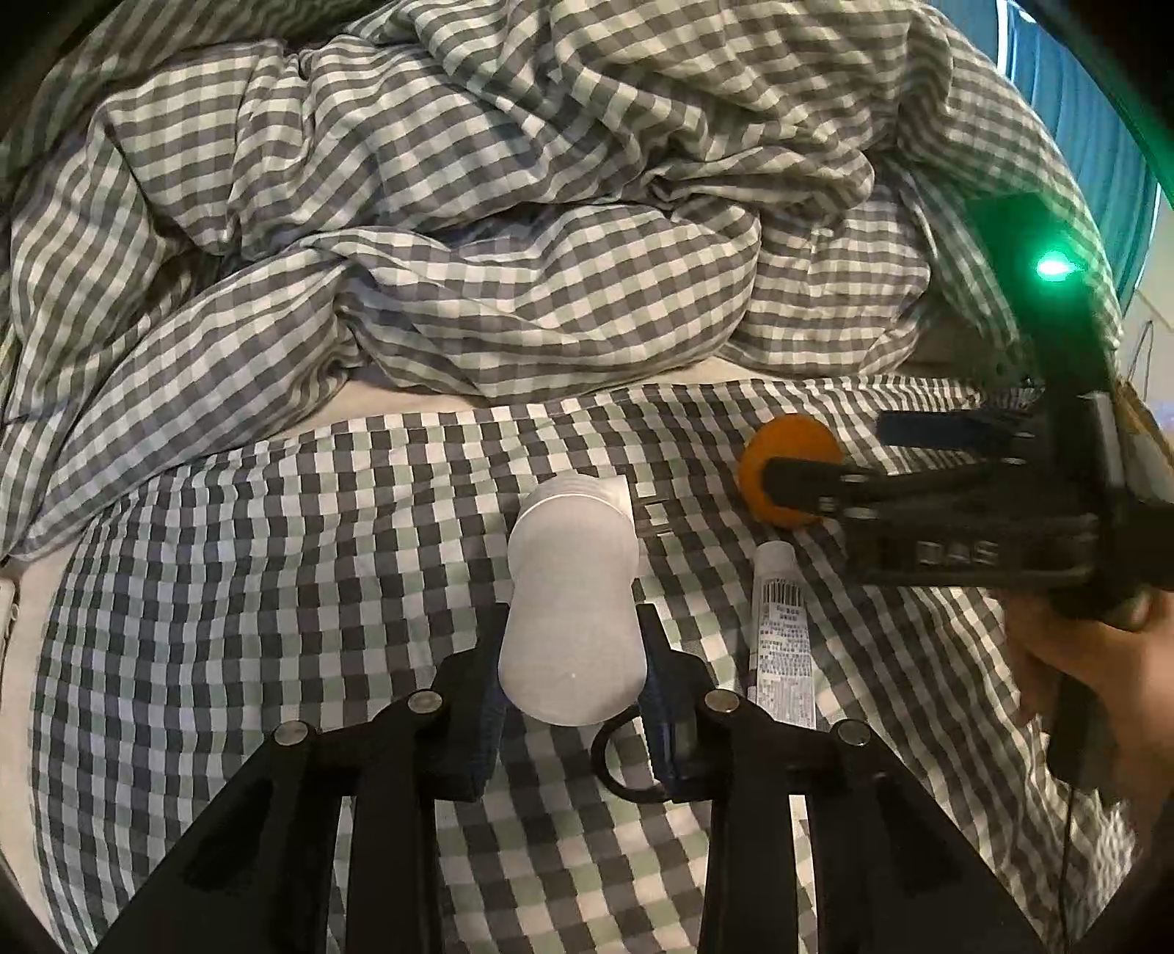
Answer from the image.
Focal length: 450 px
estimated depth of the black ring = 12.5 centimeters
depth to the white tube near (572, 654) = 9.1 centimeters
